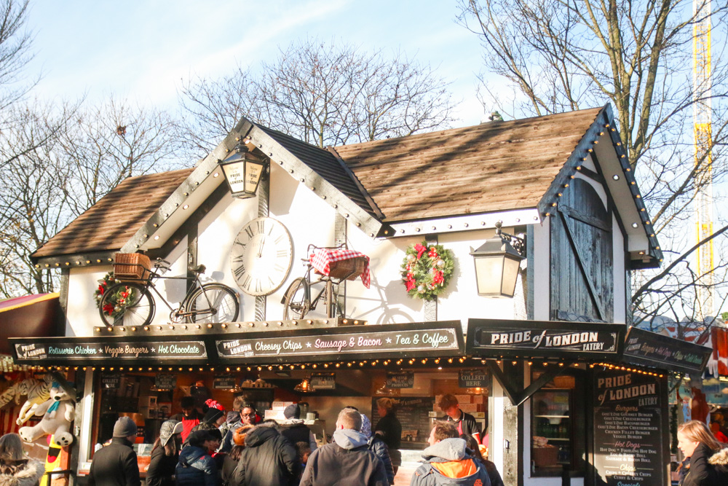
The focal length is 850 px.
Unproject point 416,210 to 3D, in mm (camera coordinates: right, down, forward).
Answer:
(739, -448, 11867)

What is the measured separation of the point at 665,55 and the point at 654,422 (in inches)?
362

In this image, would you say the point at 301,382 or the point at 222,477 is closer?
the point at 222,477

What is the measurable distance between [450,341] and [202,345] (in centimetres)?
410

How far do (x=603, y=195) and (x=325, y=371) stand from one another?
17.3ft

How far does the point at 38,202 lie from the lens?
2491cm

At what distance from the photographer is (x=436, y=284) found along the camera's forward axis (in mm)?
11406

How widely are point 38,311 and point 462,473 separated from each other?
422 inches

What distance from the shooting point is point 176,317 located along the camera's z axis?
43.7ft

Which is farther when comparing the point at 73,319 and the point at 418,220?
the point at 73,319

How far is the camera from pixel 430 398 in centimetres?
1262

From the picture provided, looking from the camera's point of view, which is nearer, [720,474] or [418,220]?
[720,474]

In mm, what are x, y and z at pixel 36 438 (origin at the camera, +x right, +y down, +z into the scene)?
(-5627, 3347, 14547)

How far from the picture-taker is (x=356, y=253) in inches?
451

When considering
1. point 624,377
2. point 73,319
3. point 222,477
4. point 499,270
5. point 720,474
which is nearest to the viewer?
point 720,474

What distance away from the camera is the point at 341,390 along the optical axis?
527 inches

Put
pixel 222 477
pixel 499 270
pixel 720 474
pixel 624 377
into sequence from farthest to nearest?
pixel 624 377 → pixel 499 270 → pixel 222 477 → pixel 720 474

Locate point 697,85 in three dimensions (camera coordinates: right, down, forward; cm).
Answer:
(716, -338, 1823)

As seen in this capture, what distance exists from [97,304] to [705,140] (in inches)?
500

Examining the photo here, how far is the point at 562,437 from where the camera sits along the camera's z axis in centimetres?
1232

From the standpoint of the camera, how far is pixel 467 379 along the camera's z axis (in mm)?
11320

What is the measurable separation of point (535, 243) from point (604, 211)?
2.74 meters

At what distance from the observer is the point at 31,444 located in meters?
15.0
